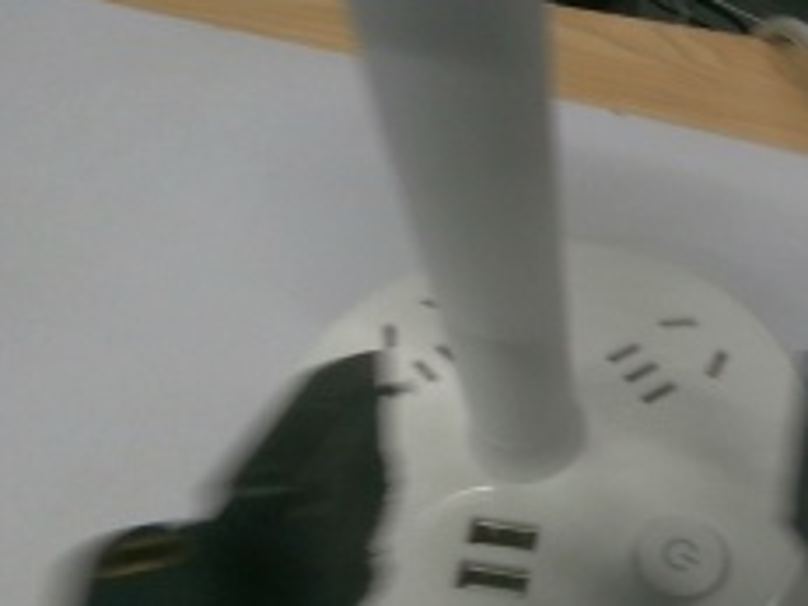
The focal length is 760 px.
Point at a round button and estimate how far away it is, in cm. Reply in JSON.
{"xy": [680, 544], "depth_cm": 13.5}
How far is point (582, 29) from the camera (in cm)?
34.6
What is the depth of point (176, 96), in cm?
31.1
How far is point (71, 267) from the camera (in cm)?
25.0
